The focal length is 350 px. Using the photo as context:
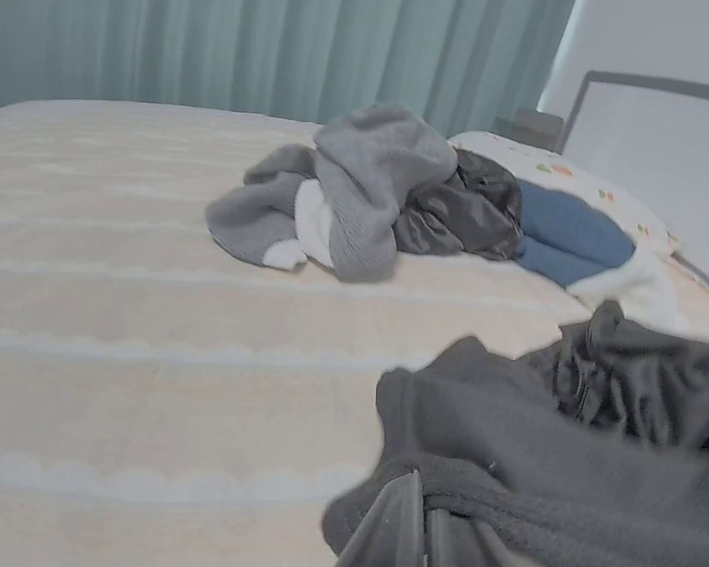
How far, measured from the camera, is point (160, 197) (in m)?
0.346

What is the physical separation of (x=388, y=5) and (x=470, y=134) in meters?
0.645

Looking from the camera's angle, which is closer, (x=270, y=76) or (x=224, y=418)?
(x=224, y=418)

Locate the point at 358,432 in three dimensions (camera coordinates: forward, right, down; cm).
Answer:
(15.9, 0.1, 7.1)

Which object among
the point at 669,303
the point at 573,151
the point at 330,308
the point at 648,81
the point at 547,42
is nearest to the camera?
the point at 330,308

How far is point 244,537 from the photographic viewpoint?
0.110m

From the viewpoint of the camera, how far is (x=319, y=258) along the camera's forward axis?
0.274 meters

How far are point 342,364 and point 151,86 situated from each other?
5.172ft

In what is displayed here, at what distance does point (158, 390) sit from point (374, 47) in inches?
56.53

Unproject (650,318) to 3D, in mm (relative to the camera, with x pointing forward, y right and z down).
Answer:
(273, 300, 33)

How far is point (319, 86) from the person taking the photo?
1288 millimetres

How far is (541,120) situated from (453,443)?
1.490 m

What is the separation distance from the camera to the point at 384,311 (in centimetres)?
24.9

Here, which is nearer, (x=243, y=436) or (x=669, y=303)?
(x=243, y=436)

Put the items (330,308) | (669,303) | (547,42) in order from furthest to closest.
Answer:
(547,42) → (669,303) → (330,308)

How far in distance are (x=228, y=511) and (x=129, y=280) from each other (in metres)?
0.173

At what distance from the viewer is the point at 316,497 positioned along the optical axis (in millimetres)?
129

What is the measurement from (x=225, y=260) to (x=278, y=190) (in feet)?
0.313

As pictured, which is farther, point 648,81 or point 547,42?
point 547,42

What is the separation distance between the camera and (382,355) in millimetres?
208

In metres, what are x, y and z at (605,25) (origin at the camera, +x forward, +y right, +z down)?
(0.894, 0.868, -0.991)

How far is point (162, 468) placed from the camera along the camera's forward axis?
0.416ft

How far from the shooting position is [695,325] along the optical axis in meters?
0.347
